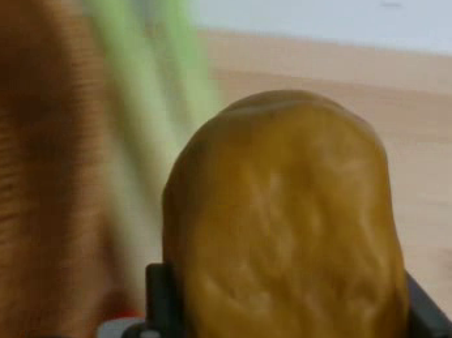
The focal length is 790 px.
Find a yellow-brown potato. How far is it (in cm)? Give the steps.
Position in the image: (285, 255)
Opposite edges: (163, 259), (403, 259)
Apparent size = 403 − 163 = 240 px
Real size ≈ 4.7 cm
Distance = focal length × real size ÷ apparent size = 790 × 4.7 ÷ 240 = 15.5 cm
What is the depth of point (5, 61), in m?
0.354
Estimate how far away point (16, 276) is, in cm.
33.7
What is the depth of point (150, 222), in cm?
32.4
